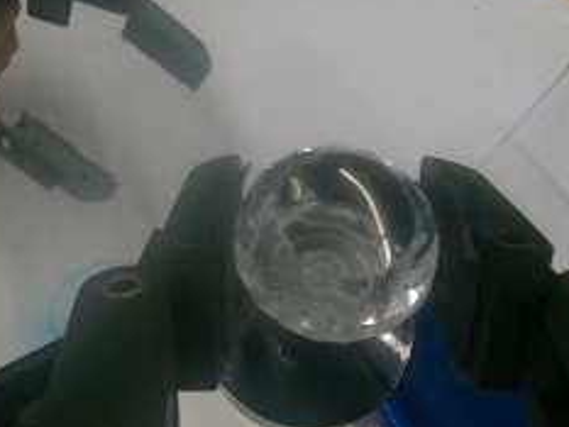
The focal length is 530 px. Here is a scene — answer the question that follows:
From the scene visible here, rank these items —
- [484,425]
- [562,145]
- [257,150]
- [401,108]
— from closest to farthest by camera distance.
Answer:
[484,425], [562,145], [257,150], [401,108]

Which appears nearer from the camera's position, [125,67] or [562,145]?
[562,145]

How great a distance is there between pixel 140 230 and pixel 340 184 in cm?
19.0

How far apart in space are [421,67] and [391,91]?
0.034 meters

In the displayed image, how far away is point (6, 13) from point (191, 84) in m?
0.084

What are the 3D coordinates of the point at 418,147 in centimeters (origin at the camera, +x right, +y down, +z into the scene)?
(7.7, -3.8, 30.3)

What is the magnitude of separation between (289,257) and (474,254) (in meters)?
0.028

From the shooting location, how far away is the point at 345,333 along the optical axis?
7.8cm

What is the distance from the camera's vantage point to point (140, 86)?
31.7 centimetres

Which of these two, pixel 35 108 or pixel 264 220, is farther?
pixel 35 108

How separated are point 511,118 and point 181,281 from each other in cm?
29.7

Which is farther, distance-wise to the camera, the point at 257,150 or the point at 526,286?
the point at 257,150

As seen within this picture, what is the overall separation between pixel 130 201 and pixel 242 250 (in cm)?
19.9

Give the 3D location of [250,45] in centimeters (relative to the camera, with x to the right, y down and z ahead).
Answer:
(-2.3, -11.2, 34.6)

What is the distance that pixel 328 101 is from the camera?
12.60 inches

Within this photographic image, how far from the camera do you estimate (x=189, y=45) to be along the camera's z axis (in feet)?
0.714

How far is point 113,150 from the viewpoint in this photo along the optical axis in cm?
28.6

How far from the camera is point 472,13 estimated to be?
1.262ft

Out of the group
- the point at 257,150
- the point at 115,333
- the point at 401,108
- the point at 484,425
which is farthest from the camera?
the point at 401,108

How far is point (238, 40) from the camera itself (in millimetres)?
348

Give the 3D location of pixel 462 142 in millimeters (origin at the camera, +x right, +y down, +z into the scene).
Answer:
(104, -42, 307)

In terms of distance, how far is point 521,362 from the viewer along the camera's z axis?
0.080 meters

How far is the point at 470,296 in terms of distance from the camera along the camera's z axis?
81mm
